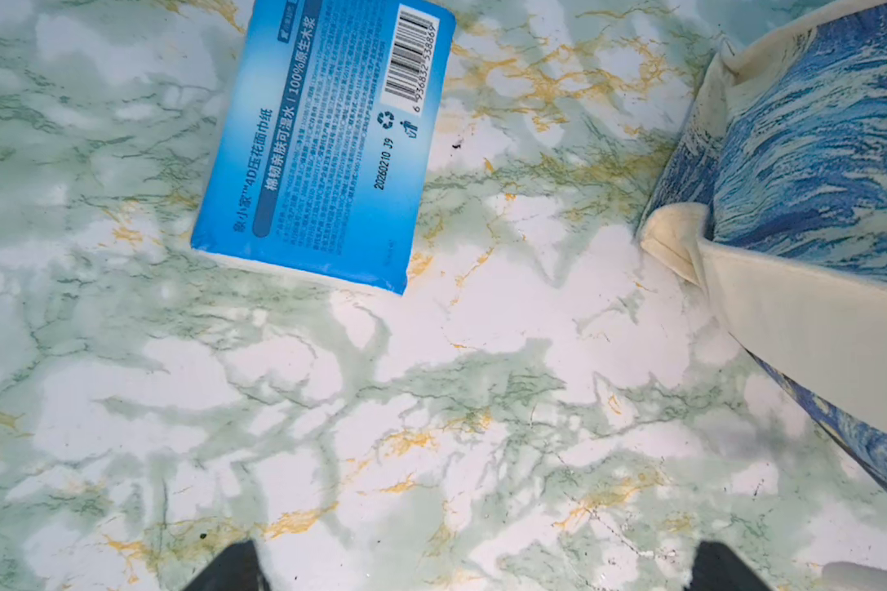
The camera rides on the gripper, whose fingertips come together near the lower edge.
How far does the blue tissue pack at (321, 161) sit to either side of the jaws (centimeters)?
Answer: left by 6.2 cm
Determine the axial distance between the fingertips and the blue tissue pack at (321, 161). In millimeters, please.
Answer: approx. 171 mm
